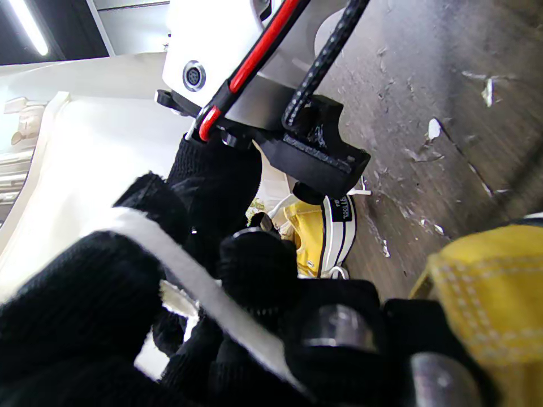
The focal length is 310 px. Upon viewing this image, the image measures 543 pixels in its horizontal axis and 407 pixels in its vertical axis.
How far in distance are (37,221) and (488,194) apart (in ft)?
2.04

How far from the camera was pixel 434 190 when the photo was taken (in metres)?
0.18

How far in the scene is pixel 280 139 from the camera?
0.490 feet

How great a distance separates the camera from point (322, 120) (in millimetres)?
145

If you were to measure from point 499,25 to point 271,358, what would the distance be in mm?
155

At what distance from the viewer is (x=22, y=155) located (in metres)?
0.59

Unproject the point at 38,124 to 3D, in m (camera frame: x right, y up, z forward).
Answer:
(-0.491, 0.166, 0.643)

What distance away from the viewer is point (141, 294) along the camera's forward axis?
0.06m

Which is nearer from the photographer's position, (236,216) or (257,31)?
(257,31)

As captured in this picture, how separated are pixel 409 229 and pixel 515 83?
0.11 m

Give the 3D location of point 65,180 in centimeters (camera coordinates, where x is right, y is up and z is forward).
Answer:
(-38.6, 4.3, 56.8)

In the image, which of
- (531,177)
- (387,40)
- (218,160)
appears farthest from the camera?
(387,40)

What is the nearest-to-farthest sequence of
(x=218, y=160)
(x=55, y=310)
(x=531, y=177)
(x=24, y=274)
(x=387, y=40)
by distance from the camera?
(x=55, y=310), (x=531, y=177), (x=218, y=160), (x=387, y=40), (x=24, y=274)

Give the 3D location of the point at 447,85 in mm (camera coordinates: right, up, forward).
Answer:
(91, 60, 164)

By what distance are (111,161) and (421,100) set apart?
0.58 meters

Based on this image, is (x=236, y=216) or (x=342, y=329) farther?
(x=236, y=216)

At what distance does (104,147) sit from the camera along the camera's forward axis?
62.2 cm

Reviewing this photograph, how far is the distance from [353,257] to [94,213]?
0.45m

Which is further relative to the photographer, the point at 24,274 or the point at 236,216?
the point at 24,274

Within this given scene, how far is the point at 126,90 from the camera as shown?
28.40 inches

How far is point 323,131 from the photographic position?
146mm

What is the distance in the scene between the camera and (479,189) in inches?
5.70

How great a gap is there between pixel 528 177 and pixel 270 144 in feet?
0.35
